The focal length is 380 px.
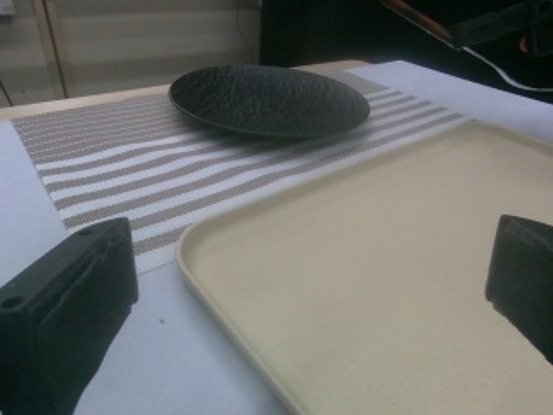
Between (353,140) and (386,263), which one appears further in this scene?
(353,140)

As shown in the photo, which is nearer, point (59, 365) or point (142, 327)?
point (59, 365)

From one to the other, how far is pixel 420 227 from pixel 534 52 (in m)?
0.236

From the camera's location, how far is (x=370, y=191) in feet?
0.951

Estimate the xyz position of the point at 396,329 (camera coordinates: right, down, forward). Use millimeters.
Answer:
(59, 60, 186)

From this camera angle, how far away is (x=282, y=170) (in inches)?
12.21

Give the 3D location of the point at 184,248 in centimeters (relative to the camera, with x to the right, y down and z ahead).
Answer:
(-5.2, 2.3, 20.9)

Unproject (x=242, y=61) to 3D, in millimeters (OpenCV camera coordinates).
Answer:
(-159, -688, 1764)

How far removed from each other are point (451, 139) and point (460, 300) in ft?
0.767

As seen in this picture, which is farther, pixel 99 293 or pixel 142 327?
pixel 142 327

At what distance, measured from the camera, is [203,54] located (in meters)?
1.626

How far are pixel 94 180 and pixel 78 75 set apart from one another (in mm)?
1319

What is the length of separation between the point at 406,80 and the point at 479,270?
0.427 m

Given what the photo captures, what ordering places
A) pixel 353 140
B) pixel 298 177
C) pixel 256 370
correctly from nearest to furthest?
pixel 256 370, pixel 298 177, pixel 353 140

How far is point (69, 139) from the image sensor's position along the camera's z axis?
0.323 m

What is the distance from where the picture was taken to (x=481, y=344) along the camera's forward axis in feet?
0.597

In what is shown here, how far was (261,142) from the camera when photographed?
0.349 m

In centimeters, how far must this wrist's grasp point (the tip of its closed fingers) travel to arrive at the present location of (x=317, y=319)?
8.8

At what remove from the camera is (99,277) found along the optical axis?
7.3cm

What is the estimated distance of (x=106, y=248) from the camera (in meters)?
0.077

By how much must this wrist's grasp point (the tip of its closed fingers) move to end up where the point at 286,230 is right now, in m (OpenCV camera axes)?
(-0.003, 0.007, 0.128)

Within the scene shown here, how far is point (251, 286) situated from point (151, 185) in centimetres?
12.2

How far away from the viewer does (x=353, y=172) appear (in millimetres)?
303

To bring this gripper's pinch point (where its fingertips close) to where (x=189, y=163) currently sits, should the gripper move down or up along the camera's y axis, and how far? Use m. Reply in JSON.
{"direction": "up", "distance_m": 0.043}

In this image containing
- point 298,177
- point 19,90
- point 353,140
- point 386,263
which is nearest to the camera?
point 386,263

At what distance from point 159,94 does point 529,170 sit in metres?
0.390

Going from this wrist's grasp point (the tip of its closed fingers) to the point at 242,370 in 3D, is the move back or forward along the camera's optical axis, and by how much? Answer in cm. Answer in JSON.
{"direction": "forward", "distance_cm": 4.9}
